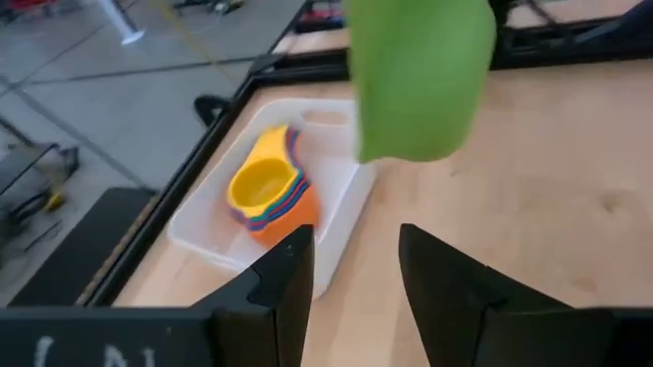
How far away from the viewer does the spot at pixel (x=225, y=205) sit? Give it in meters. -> 0.337
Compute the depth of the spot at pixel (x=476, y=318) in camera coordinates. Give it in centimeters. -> 6.2
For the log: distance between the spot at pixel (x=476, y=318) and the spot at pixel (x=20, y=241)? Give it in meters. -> 2.564
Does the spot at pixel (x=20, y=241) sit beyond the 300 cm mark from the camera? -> nope
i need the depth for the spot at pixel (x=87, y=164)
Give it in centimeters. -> 225.3
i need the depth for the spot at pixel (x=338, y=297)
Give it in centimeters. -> 29.1
